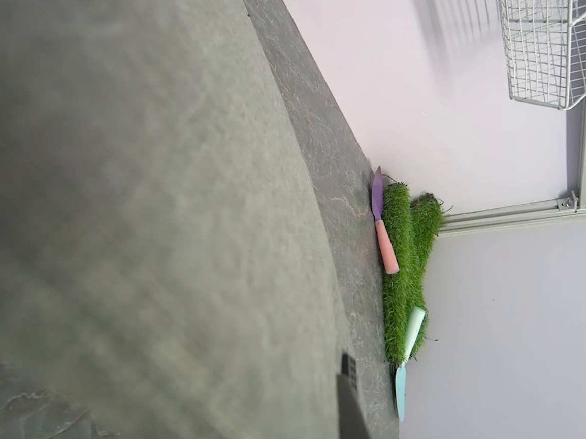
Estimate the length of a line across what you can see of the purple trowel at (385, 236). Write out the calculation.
Real size ≈ 18.9 cm
Edges: (374, 177), (392, 273)
Apparent size = √((392 − 374)² + (273 − 177)²) = 98 px
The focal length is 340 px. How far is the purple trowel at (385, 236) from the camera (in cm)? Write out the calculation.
Distance from the camera = focal length × real size ÷ apparent size = 340 × 18.9 ÷ 98 = 65.6 cm
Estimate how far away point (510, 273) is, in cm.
76.1
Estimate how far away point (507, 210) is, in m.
0.806
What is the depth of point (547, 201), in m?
0.769
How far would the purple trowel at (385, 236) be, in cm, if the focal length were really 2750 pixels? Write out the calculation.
Distance from the camera = focal length × real size ÷ apparent size = 2750 × 18.9 ÷ 98 = 530.4 cm
